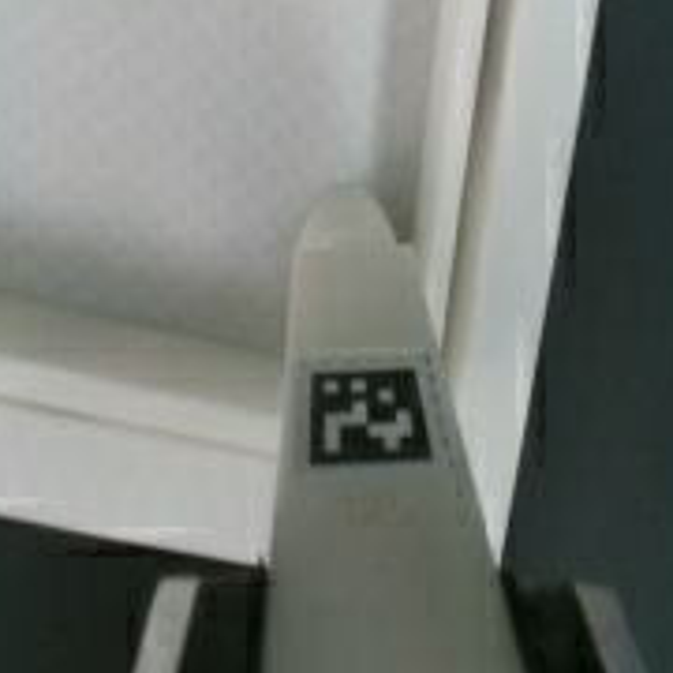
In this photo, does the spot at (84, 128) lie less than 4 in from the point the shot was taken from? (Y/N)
N.

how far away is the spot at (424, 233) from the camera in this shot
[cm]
17.8 cm.

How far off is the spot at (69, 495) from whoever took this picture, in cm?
17.2 cm.

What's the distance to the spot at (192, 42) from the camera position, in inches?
6.9 in.

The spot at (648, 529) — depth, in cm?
21.8 cm.

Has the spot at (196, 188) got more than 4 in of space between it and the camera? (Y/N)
Y.

